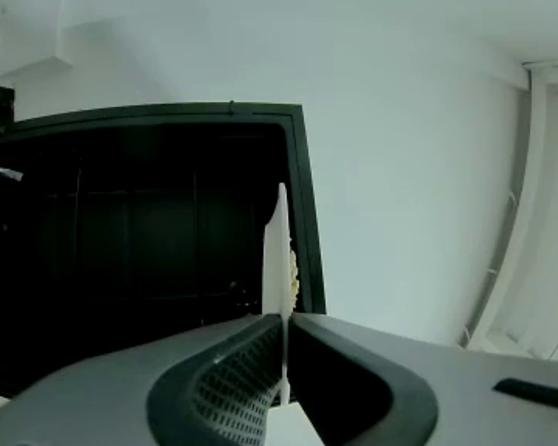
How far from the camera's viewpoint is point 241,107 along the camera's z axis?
325 millimetres

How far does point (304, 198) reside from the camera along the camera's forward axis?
0.338 metres

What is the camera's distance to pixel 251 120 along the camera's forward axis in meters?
0.329

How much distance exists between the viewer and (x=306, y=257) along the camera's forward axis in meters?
0.326

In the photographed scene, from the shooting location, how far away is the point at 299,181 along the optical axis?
0.339 meters

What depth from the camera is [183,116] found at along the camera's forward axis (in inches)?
12.07

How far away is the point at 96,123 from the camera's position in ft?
0.921
